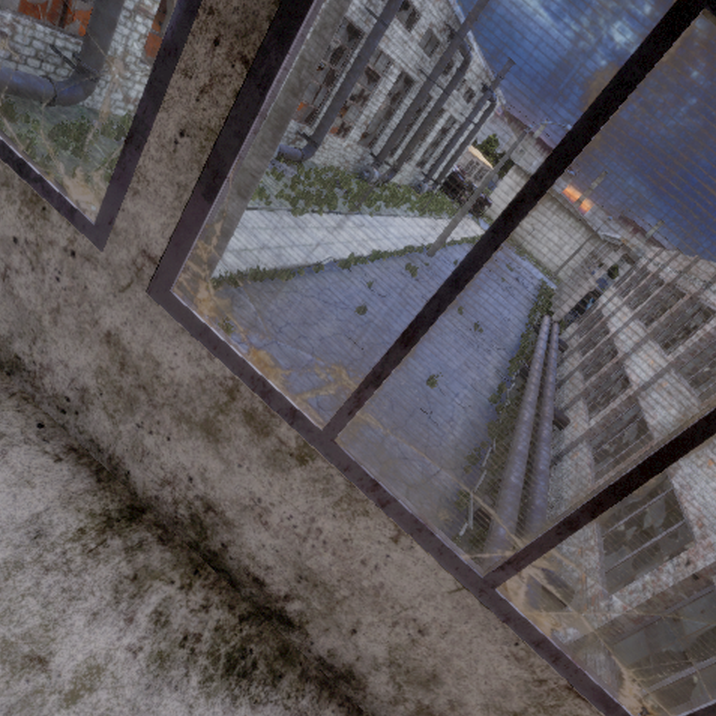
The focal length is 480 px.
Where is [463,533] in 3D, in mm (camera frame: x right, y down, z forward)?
(2517, 4183, 10949)

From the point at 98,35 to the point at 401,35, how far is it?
19089 mm

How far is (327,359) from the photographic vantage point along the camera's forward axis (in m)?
13.6

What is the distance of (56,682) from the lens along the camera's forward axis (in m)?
1.42

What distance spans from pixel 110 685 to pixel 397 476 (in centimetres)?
1023

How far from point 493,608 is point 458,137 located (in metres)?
48.9

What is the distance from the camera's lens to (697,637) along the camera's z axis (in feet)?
38.2

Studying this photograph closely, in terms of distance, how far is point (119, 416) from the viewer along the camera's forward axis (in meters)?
1.92

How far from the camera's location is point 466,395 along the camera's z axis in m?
17.7

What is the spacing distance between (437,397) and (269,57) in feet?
49.8

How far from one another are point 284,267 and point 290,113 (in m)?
7.35

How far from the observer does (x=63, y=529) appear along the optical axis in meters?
1.77

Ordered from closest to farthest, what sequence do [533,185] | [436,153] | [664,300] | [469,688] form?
[533,185] < [469,688] < [664,300] < [436,153]

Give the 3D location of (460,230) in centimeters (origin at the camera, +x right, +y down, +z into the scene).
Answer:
(1007, -1221, 4714)

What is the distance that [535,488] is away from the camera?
12.5 meters

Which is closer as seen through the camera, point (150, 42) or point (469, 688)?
point (469, 688)

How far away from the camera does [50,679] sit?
1.42 meters

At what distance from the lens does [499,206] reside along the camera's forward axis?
70812mm

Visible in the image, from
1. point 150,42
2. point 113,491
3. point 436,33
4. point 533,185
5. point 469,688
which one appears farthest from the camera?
point 436,33

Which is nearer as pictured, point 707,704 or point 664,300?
point 707,704

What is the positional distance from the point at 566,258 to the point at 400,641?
7516 cm

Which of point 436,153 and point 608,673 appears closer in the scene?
point 608,673

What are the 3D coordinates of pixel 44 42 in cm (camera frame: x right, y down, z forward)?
(-838, -842, 1434)
